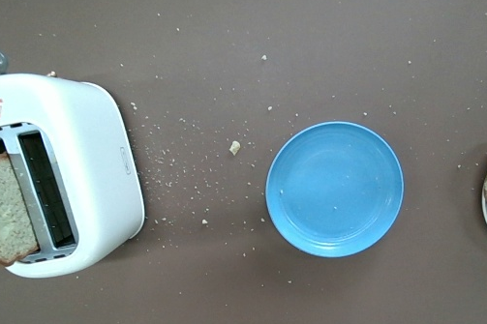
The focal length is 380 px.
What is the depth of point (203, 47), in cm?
51.9
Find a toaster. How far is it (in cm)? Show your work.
Pixel: (58, 127)
Edge pixels: (21, 73), (76, 271)
Size in the image = sqrt((76 - 21)**2 + (271 - 73)**2) = 205 px
Physical size ~ 21.6 cm
Distance = focal length * physical size / size in the image = 380 * 21.6 / 205 = 40.0 cm
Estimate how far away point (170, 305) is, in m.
0.60
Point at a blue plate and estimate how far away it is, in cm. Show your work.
Pixel: (334, 182)
Edge pixels: (266, 189), (403, 189)
Size in the image = 403 - 266 = 137 px
Physical size ~ 19.6 cm
Distance = focal length * physical size / size in the image = 380 * 19.6 / 137 = 54.4 cm
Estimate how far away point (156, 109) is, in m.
0.54
